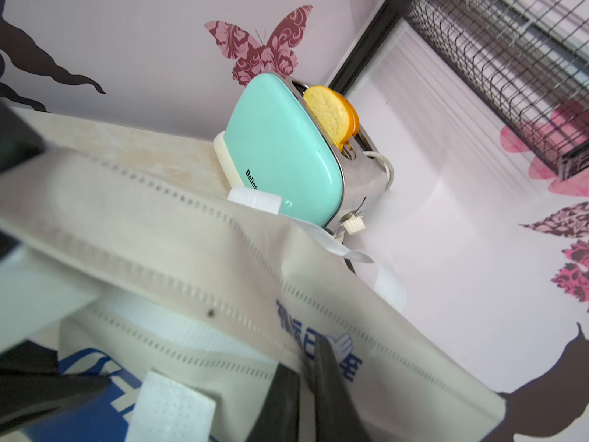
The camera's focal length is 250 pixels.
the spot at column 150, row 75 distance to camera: 41 cm
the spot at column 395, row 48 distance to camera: 46 cm
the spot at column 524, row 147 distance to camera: 32 cm
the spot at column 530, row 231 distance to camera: 32 cm
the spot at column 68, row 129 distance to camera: 36 cm
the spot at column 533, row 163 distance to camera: 32 cm
